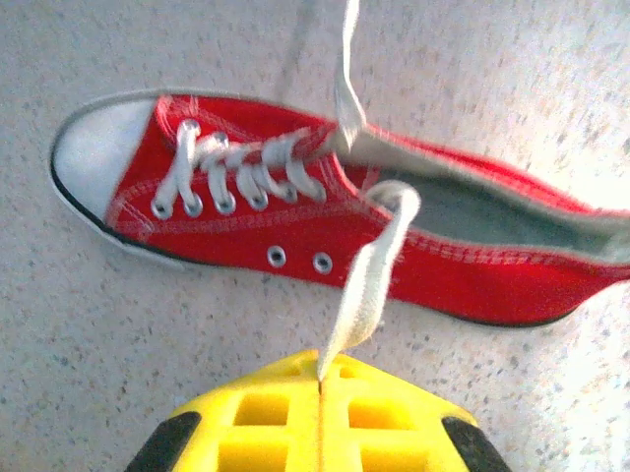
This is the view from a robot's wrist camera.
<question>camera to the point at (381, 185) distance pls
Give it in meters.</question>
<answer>0.145 meters, roughly.</answer>
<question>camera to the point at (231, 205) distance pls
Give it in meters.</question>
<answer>0.159 meters, roughly.</answer>
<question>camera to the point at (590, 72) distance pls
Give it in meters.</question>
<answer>0.192 meters, roughly.</answer>
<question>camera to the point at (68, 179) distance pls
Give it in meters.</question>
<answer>0.176 meters, roughly.</answer>
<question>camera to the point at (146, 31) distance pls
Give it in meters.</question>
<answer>0.251 meters, roughly.</answer>
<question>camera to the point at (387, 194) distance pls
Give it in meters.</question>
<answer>0.132 meters, roughly.</answer>
